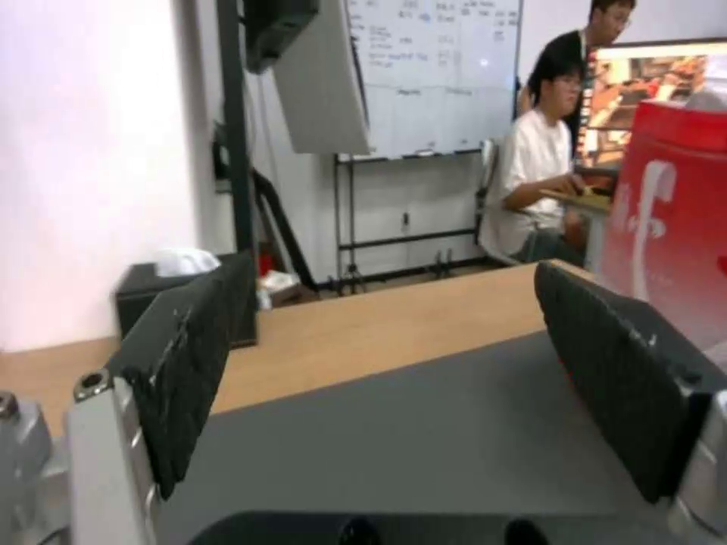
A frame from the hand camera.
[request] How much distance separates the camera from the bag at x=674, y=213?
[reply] The bag at x=674, y=213 sits 382 millimeters from the camera.
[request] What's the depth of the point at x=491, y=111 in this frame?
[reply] From the look of it, the point at x=491, y=111 is 3250 millimeters from the camera.
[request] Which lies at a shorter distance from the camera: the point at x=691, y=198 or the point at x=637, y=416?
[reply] Comparing the point at x=691, y=198 with the point at x=637, y=416, the nearer to the camera is the point at x=637, y=416.
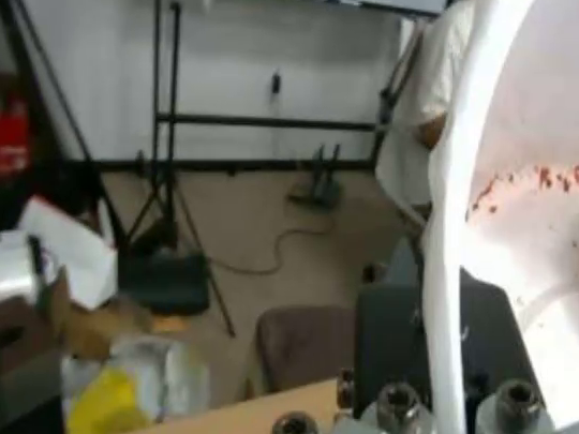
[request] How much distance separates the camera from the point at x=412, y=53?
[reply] The point at x=412, y=53 sits 2036 millimeters from the camera.
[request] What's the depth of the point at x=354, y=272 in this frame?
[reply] From the look of it, the point at x=354, y=272 is 2719 millimeters from the camera.
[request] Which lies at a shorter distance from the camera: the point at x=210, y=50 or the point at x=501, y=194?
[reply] Comparing the point at x=210, y=50 with the point at x=501, y=194, the nearer to the camera is the point at x=501, y=194.
